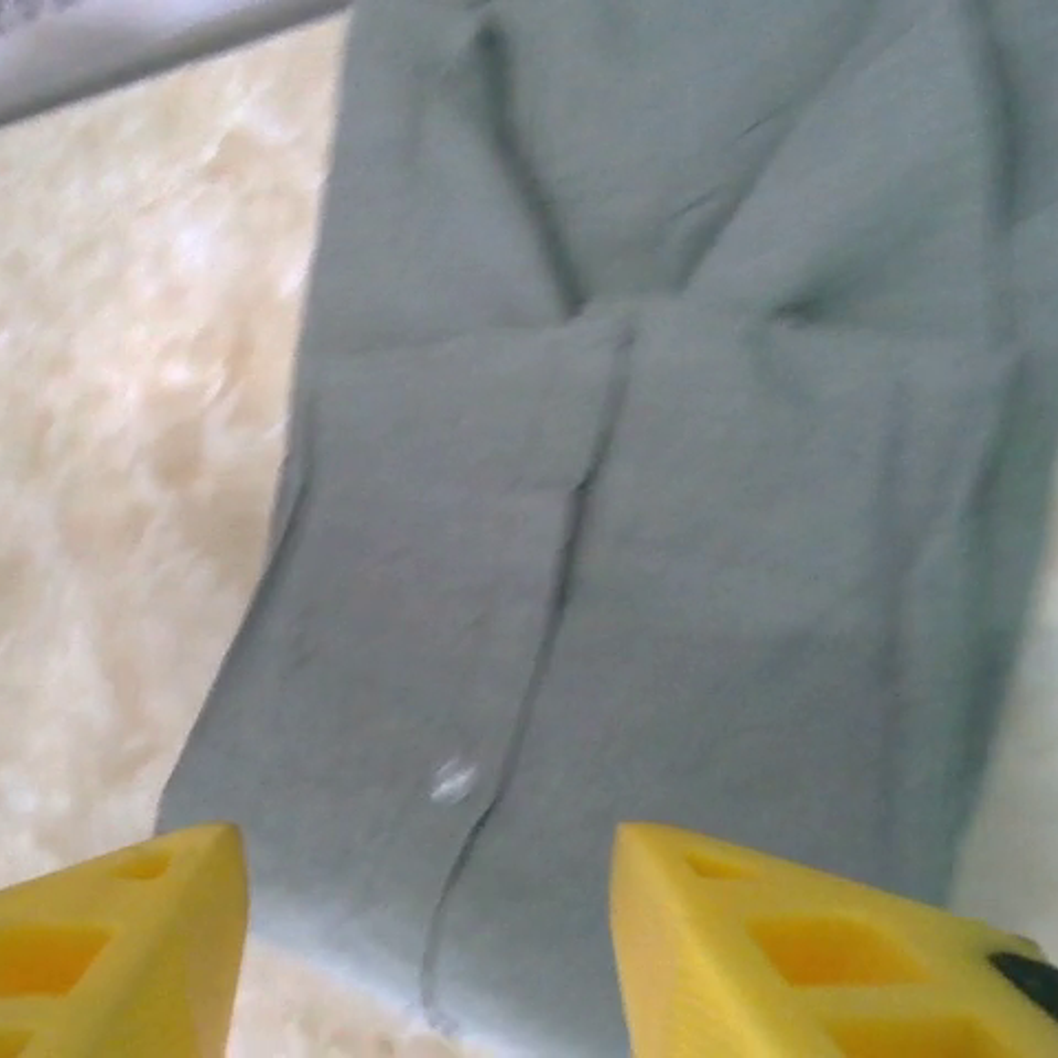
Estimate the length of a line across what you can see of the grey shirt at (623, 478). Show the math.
Actual span ≈ 25.8 cm
Edge pixels: (295, 399), (1030, 578)
Span in pixels = √((1030 − 295)² + (578 − 399)²) = 756 px
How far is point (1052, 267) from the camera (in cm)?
23.5
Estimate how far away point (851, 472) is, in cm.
22.6
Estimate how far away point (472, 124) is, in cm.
31.5
